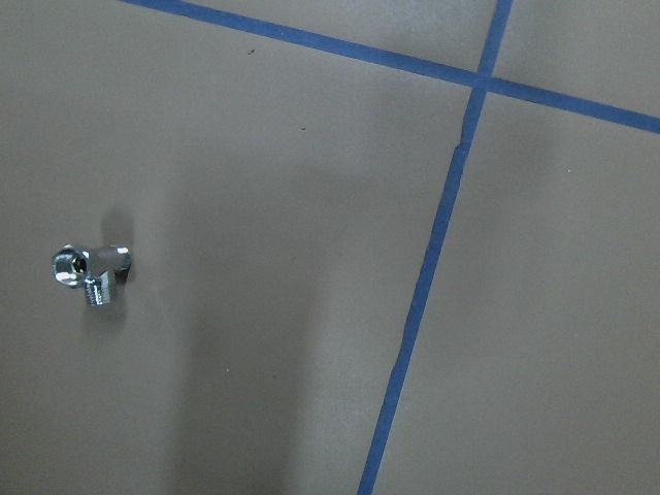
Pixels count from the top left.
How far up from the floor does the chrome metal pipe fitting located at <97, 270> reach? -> The chrome metal pipe fitting located at <97, 270> stands 0.055 meters high.
